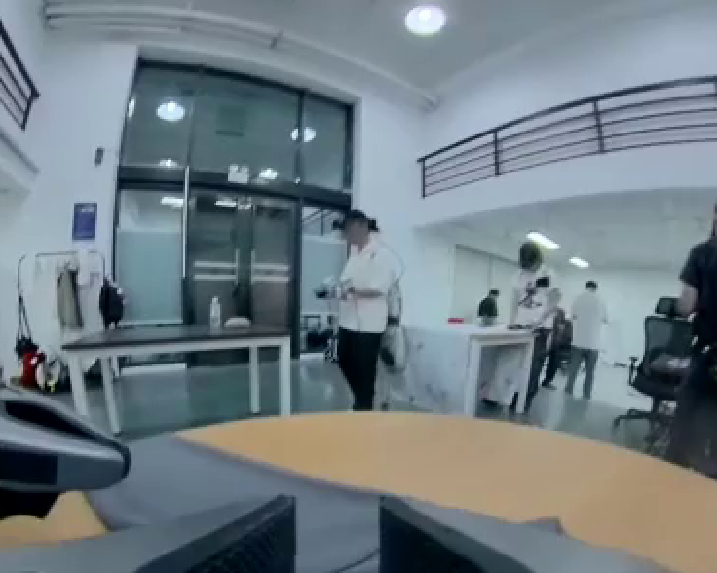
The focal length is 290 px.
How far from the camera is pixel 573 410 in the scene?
265.0cm

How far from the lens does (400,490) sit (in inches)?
10.71

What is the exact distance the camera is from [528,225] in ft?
15.53

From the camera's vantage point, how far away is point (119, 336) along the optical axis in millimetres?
1339

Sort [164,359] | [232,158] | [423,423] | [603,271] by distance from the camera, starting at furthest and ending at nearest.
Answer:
[603,271] → [232,158] → [164,359] → [423,423]

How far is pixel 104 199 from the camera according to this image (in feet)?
9.48

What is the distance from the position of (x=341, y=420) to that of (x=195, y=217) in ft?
13.75

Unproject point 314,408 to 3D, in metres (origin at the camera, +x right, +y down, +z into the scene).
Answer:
(-0.390, 1.082, 2.442)

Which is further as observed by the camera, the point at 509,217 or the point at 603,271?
the point at 603,271

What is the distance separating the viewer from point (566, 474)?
0.29 m

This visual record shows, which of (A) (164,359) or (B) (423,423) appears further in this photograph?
(A) (164,359)

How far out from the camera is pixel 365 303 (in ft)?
6.82

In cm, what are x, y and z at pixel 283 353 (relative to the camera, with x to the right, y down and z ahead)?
(-43.6, 38.2, 163.3)

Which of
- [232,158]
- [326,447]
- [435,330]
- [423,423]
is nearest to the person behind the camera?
[326,447]

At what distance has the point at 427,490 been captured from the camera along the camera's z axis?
273mm

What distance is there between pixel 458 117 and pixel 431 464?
230.95 inches

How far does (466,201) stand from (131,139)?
495.2 cm

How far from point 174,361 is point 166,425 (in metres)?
2.09

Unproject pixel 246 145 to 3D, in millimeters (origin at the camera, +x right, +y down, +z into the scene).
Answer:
(-1643, -2207, 4254)

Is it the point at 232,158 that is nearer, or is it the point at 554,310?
the point at 554,310

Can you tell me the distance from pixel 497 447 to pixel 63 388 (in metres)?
4.06

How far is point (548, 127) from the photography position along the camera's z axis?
357.9 cm

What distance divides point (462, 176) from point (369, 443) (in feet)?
16.97
